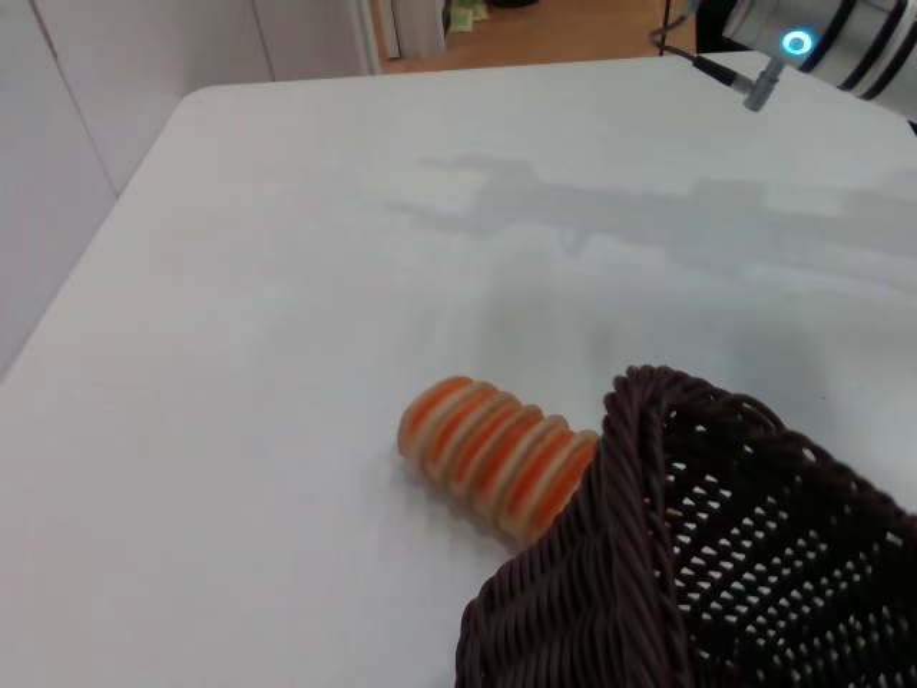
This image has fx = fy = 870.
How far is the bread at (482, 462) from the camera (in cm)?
49.1
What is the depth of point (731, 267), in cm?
63.0
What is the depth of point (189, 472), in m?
0.54
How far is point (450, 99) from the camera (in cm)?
86.2
